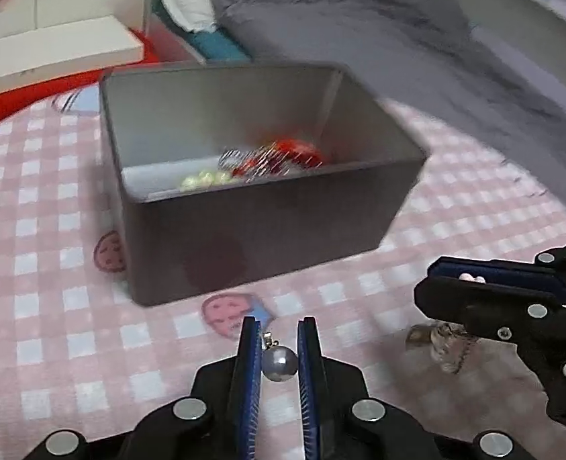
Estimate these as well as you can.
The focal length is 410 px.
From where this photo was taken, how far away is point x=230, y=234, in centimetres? 16.5 cm
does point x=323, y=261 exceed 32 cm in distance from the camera no
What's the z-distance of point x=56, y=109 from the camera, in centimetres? 25.6 cm
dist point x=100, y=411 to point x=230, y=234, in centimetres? 8.9 cm
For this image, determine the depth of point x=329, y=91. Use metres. 0.249 m
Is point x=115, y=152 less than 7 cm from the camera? no
